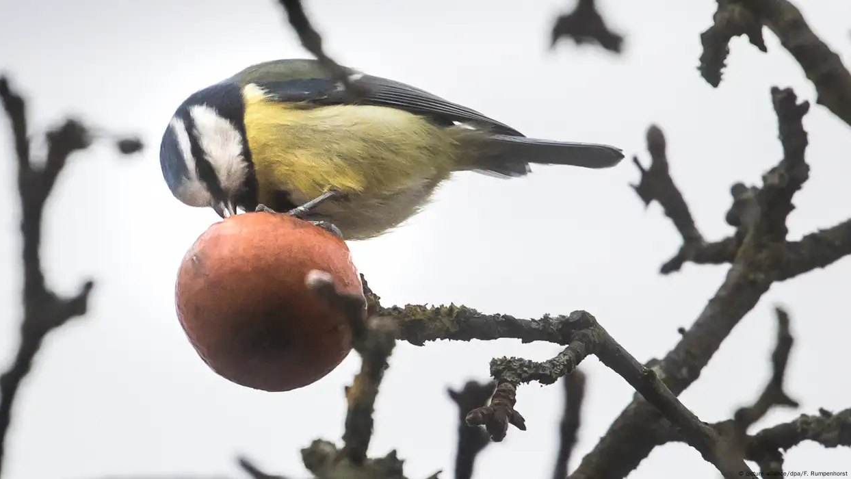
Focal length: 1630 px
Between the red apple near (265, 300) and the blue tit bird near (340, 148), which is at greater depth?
The blue tit bird
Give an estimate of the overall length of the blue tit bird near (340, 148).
0.130 m
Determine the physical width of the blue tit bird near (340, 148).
0.045 m
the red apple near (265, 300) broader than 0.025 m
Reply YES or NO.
YES
